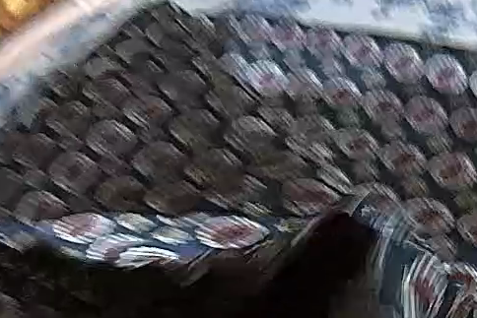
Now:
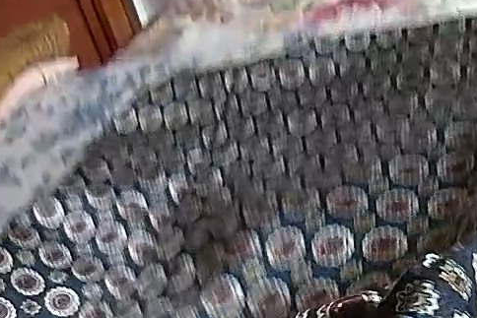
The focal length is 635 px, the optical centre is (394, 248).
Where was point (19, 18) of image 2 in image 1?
out of view
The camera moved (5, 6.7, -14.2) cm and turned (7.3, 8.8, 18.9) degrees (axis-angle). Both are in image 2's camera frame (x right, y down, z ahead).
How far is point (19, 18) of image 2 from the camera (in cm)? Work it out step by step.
In image 1: out of view, so can't triangulate
Depth ≈ 106.6 cm
